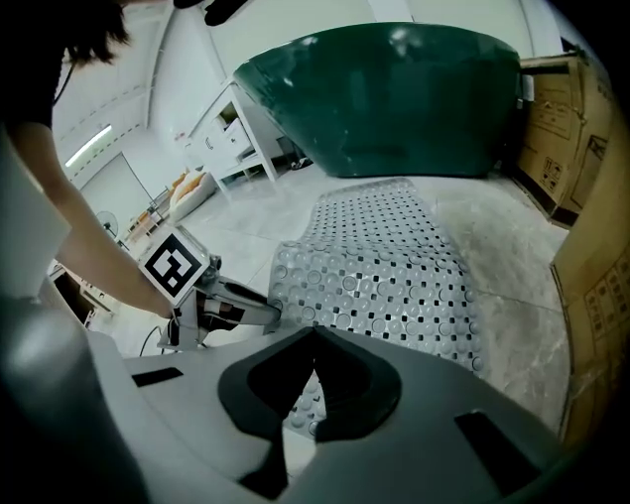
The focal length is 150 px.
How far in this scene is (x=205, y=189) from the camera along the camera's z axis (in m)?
1.617

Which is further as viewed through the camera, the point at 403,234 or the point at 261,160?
the point at 261,160

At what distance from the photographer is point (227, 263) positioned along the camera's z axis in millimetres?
473

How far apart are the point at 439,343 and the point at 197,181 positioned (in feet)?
7.999

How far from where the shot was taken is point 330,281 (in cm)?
22.0

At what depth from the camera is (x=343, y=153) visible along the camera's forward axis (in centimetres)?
52.8

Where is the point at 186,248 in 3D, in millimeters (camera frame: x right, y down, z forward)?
(-155, -5, 148)

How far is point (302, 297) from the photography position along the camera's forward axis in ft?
0.727

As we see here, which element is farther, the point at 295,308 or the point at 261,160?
the point at 261,160

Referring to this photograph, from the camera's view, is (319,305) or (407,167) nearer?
(319,305)

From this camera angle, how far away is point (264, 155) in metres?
0.923

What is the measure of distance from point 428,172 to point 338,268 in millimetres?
561

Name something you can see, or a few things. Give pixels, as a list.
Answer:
- dark green tub (394, 97)

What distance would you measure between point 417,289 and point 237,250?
538 mm

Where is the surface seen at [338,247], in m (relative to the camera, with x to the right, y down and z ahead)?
(0.039, -0.007, 0.242)

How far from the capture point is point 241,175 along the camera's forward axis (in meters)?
1.812

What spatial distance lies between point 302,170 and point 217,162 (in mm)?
909

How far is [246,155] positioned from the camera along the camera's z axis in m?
0.987
